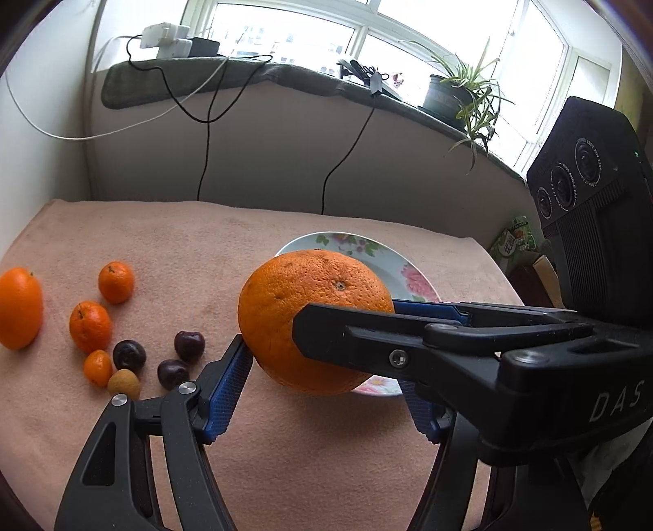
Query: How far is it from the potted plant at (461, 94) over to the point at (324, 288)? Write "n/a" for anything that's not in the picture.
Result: Around 0.563 meters.
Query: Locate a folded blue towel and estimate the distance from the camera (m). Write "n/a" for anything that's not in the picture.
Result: n/a
